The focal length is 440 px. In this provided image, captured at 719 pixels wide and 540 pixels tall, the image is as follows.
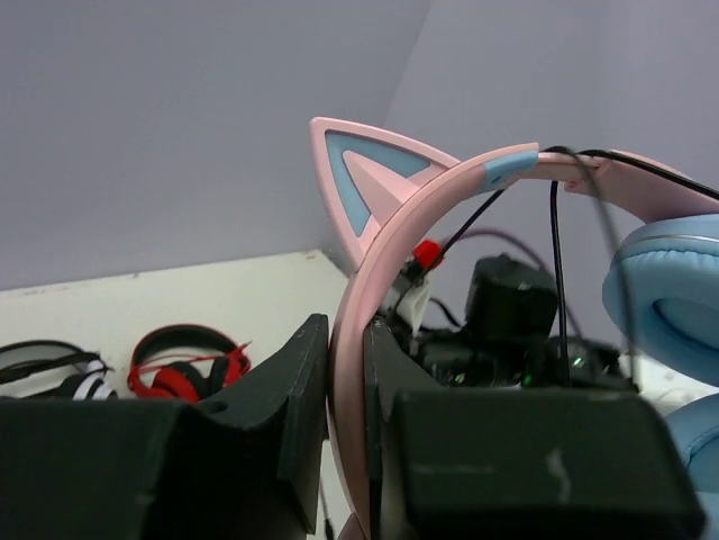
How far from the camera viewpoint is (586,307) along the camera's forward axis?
72.5 centimetres

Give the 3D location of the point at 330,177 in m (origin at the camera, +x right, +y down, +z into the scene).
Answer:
(-0.011, -0.033, 0.146)

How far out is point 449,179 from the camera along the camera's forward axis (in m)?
0.144

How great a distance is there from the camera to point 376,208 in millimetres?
144

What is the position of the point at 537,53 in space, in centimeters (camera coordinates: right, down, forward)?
(29.4, -37.3, 73.0)

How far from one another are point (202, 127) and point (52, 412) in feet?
2.488

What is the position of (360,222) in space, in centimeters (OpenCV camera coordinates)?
(-0.1, -1.7, 14.2)

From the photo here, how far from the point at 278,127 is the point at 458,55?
370 millimetres

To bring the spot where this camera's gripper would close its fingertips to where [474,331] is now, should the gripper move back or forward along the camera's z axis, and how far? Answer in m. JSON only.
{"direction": "forward", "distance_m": 0.213}

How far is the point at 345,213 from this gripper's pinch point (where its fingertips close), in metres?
0.037

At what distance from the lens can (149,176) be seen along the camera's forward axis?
0.700 metres

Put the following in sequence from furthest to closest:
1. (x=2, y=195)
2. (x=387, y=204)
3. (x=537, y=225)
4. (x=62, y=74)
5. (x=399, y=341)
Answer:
(x=537, y=225), (x=2, y=195), (x=62, y=74), (x=399, y=341), (x=387, y=204)

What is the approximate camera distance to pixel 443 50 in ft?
2.793

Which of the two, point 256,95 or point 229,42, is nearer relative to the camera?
point 229,42

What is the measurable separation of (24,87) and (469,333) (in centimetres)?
59.5

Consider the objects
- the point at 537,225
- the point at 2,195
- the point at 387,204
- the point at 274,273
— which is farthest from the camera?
the point at 274,273

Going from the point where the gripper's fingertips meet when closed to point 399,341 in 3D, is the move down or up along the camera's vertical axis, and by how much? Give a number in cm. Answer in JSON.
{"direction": "down", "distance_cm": 3.4}

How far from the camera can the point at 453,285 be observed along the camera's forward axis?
90.3 cm

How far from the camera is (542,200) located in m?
0.763

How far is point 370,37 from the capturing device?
81.5 centimetres

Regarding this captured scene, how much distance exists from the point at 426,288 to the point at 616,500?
0.314 metres

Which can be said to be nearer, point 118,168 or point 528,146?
point 528,146

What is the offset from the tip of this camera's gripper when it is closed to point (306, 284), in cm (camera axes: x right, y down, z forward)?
(-11.8, 0.2, 81.5)

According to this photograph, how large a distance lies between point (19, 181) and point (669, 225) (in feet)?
2.375

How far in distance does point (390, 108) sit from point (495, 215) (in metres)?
0.343

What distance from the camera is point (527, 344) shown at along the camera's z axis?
35.8 cm

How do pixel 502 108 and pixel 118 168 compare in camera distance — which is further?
pixel 502 108
